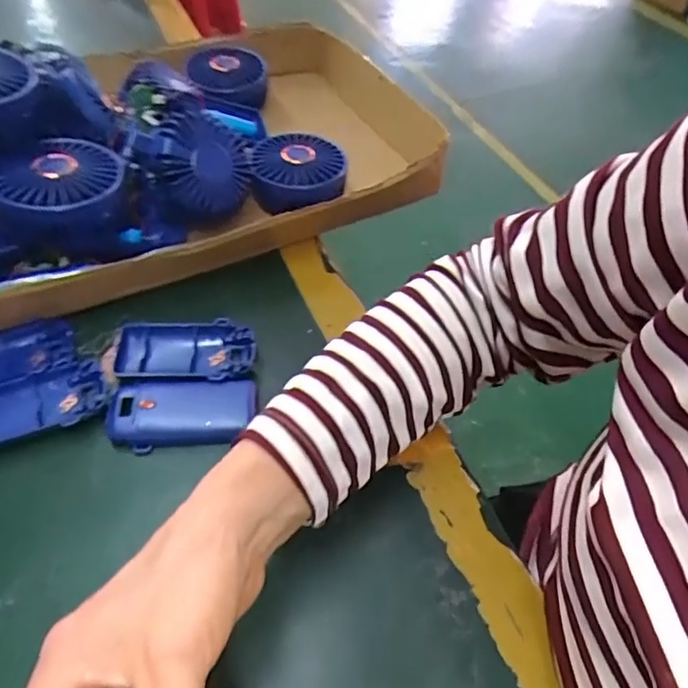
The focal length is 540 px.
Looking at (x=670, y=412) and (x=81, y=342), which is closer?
(x=670, y=412)

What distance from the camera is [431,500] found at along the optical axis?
337 mm

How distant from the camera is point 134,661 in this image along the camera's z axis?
0.19 meters

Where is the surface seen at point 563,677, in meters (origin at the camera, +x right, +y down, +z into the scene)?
(0.110, 0.167, 0.272)

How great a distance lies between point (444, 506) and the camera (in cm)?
33.4

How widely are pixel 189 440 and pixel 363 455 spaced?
0.13 m

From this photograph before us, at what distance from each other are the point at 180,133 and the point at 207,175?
1.45 inches

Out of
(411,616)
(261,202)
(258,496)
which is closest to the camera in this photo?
(258,496)

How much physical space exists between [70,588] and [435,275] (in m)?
0.27

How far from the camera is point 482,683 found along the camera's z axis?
0.927 feet

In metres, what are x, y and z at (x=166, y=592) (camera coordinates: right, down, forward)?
(-0.065, 0.091, 0.198)

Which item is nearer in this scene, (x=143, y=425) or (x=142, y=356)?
(x=143, y=425)

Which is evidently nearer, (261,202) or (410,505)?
(410,505)

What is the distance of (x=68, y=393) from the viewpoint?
0.37 meters

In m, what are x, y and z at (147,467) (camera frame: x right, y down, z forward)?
(-0.123, 0.078, 0.342)

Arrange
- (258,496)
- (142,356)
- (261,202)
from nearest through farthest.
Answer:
1. (258,496)
2. (142,356)
3. (261,202)

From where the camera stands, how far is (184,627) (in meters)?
0.19

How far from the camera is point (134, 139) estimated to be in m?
0.42

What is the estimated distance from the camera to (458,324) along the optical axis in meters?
0.30

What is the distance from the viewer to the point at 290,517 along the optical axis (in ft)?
0.81

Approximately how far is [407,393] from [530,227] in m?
0.11

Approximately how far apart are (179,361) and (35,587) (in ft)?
0.51
